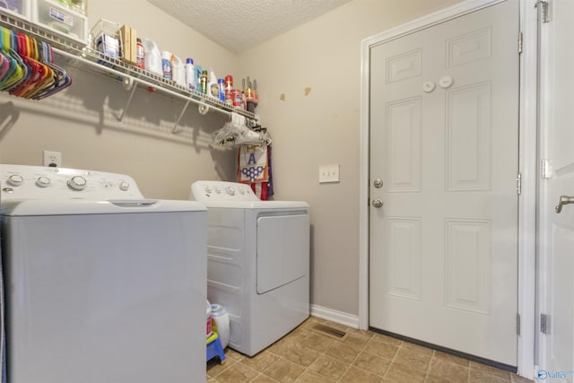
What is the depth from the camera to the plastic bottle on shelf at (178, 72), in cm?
173.8
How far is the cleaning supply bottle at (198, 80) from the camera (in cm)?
187.5
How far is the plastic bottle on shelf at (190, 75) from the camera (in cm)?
180.8
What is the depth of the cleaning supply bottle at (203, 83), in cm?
188.7
